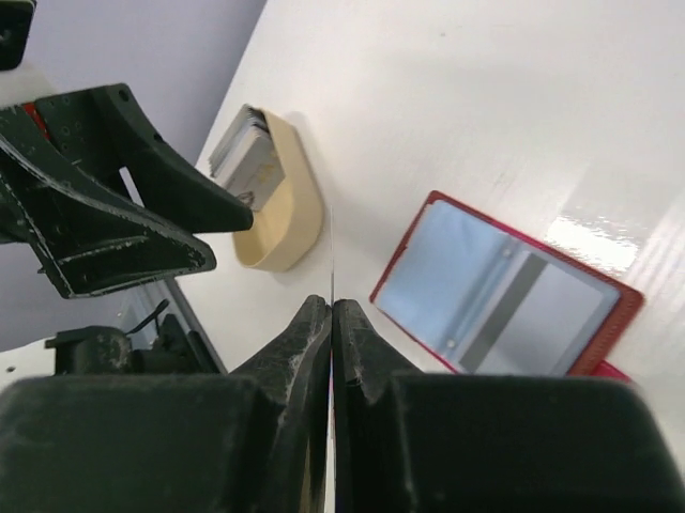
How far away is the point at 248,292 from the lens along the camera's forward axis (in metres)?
0.48

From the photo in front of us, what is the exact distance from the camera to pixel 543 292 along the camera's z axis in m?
0.25

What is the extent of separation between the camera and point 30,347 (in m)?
0.43

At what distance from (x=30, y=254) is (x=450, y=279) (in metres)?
0.66

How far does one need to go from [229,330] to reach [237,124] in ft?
0.77

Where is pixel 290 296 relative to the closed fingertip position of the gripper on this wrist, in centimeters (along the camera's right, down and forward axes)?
(-4.7, 2.5, 27.8)

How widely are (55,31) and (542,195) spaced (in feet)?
2.03

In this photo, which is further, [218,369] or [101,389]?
[218,369]

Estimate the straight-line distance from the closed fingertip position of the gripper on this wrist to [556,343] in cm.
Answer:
15.9

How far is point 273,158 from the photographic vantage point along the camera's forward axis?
0.45 metres

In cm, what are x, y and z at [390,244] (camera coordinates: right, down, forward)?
(4.2, -0.8, 35.0)

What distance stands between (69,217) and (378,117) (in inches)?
10.64

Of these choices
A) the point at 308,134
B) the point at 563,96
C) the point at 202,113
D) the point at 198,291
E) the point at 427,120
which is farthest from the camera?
the point at 202,113

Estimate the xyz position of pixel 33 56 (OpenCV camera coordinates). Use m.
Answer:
(-0.396, -0.255, 0.538)

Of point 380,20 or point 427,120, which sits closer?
point 427,120

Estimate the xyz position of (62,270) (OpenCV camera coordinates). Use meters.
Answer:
(-0.147, 0.009, 0.221)

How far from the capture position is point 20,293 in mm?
667

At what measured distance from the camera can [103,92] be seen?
247mm

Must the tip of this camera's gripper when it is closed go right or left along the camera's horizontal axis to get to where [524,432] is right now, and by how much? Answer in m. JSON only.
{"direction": "right", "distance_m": 0.016}

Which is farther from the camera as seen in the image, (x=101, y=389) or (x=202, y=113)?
(x=202, y=113)

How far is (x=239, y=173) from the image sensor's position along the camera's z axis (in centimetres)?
45.0

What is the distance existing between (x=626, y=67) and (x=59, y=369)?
1.781 feet

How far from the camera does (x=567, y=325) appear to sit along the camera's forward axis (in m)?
0.24

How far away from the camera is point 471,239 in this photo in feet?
0.95

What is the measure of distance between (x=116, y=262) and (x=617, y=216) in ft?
0.93

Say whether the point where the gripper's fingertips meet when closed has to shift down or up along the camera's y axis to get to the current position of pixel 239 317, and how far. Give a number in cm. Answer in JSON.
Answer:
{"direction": "down", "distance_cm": 5.6}

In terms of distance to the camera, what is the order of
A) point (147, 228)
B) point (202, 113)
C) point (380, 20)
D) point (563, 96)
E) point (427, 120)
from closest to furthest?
point (147, 228) < point (563, 96) < point (427, 120) < point (380, 20) < point (202, 113)
